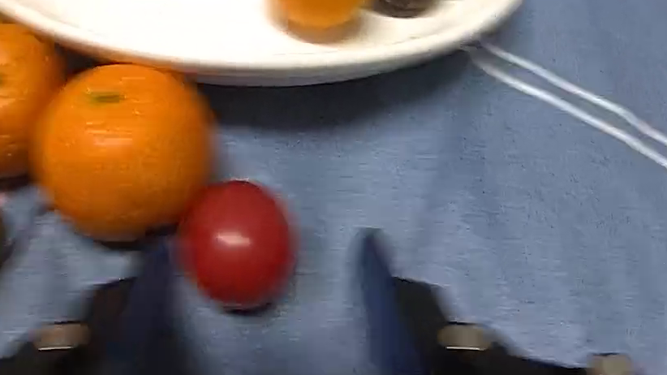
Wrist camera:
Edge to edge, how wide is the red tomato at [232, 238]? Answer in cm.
2.7 cm

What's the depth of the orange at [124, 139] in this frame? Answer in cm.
10.7 cm

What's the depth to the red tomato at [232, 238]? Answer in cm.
10.6 cm

